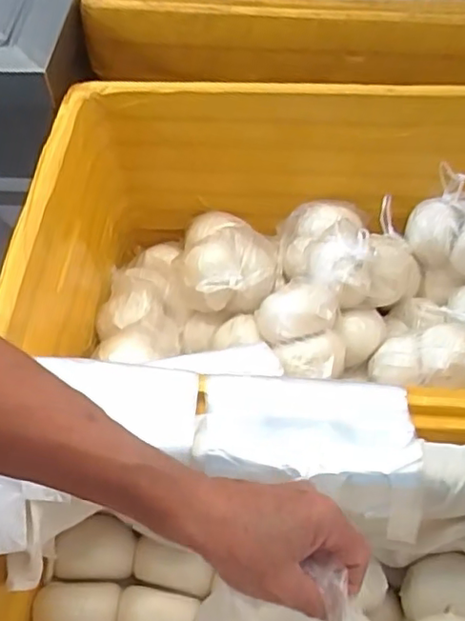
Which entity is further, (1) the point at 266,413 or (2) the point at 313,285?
(2) the point at 313,285

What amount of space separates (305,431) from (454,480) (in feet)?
0.39

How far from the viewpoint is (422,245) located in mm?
795

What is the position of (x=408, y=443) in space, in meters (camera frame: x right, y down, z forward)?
(0.140, 0.106, 0.471)

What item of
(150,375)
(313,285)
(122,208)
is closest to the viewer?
(150,375)

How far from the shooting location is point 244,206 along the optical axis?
2.876 ft

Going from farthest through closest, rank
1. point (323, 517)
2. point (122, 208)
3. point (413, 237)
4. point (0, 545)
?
point (122, 208) > point (413, 237) > point (0, 545) > point (323, 517)

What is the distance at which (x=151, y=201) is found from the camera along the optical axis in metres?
0.90

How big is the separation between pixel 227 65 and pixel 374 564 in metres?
0.66

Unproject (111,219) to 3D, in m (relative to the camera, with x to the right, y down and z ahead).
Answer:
(-0.175, -0.128, 0.878)

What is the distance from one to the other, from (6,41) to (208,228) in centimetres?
34.6

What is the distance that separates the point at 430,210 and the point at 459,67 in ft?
0.56

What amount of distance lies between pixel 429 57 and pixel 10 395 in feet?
2.29

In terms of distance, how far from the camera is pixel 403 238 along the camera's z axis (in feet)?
2.71

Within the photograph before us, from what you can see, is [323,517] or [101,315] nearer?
[323,517]

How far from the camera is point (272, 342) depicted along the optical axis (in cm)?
71.7

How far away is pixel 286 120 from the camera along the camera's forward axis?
0.77 meters

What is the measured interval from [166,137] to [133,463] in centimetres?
58.3

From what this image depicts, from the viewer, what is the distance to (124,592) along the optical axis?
1.879 feet

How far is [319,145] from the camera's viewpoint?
794mm

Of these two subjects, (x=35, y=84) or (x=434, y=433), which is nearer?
(x=434, y=433)

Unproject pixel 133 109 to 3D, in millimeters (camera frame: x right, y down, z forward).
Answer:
(-124, -249, 779)

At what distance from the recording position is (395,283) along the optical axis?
2.380ft
